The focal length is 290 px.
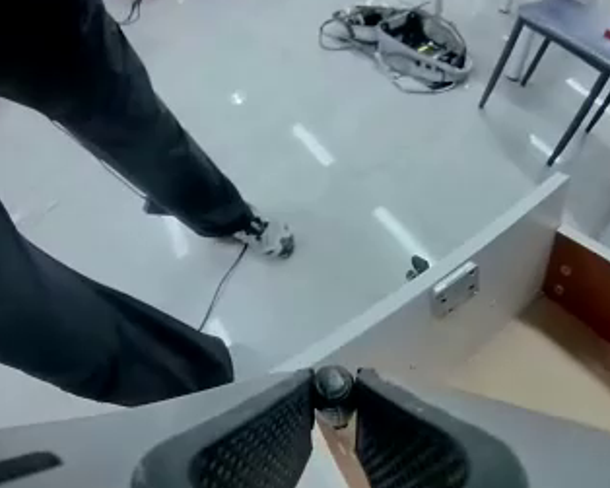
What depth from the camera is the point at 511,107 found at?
35.76 inches

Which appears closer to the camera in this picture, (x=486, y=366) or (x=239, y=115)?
(x=486, y=366)

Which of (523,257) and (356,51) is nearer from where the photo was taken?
(523,257)

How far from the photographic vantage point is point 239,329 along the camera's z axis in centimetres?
76.7

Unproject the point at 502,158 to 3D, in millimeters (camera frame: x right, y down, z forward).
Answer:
(654, -282, 827)

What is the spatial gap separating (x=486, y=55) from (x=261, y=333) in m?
1.513

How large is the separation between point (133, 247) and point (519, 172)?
4.332ft

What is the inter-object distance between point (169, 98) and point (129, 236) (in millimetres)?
816

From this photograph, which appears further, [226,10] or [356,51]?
[226,10]

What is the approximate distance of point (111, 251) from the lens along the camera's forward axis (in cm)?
96.6

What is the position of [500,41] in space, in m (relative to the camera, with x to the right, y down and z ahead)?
(0.981, -1.033, 1.113)

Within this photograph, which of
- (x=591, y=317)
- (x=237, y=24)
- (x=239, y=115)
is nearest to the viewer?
(x=591, y=317)

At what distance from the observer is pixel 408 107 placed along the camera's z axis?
99.4 cm

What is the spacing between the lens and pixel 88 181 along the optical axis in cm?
116.9

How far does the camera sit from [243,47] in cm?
145.0

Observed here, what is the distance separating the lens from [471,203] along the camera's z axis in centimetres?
78.7

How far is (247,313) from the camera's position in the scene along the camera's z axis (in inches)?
30.74

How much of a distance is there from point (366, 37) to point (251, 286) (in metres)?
1.180

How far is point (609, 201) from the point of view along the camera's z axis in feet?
2.233

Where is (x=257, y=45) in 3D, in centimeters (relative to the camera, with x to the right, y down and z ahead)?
(-28.2, -108.5, 142.3)

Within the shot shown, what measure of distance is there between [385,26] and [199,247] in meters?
1.179

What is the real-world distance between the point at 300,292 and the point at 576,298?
623 mm

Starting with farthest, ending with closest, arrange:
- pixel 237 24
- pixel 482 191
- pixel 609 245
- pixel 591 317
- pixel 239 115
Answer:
pixel 237 24
pixel 239 115
pixel 482 191
pixel 609 245
pixel 591 317
